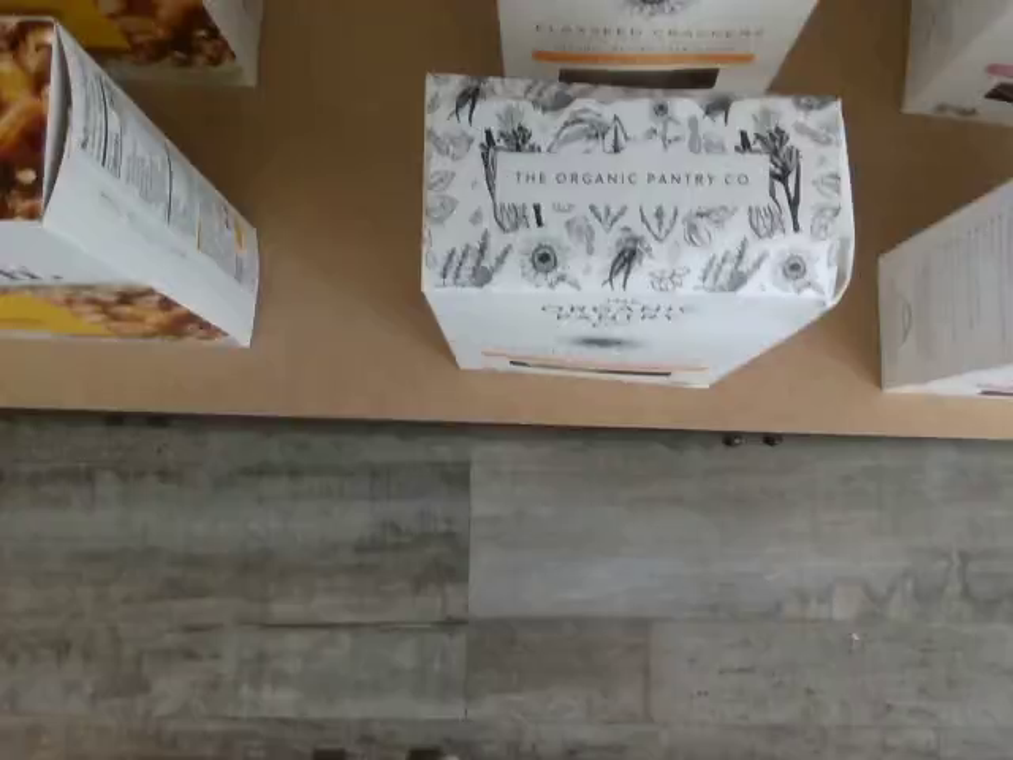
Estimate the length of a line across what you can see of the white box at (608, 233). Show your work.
Real span: about 12.2 cm
Edge pixels: (424, 222), (852, 248)
Span in pixels = sqrt((852 - 424)^2 + (248 - 222)^2) = 429 px
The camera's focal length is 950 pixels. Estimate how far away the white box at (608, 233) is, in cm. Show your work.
Distance from the camera = focal length * real span / span in pixels = 950 * 12.2 / 429 = 27.0 cm
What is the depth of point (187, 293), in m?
0.363
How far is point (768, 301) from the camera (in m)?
0.281
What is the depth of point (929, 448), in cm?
52.1
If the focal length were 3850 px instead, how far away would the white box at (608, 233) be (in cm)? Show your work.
Distance from the camera = focal length * real span / span in pixels = 3850 * 12.2 / 429 = 109.5 cm
